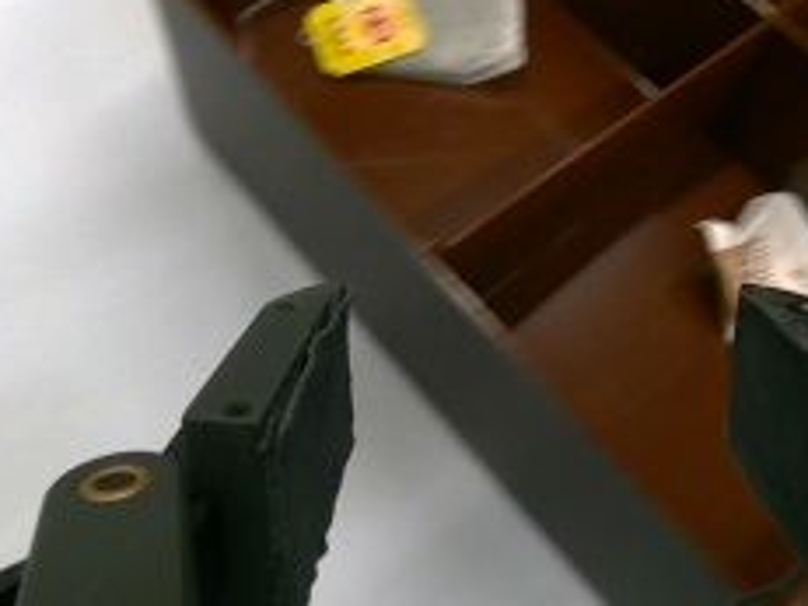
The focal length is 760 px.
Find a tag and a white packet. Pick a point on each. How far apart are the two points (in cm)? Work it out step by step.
Tag: at (365, 26), depth: about 22.8 cm
White packet: at (771, 250), depth: about 21.2 cm
Gap in the image plane: about 13.5 cm
Depth gap = 22.8 - 21.2 = 1.6 cm
Total distance = sqrt(gap in the image plane^2 + depth gap^2) = sqrt(13.5^2 + 1.6^2) = 13.6 cm
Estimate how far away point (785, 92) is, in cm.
20.9
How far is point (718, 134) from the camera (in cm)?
23.3
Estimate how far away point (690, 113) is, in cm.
20.9
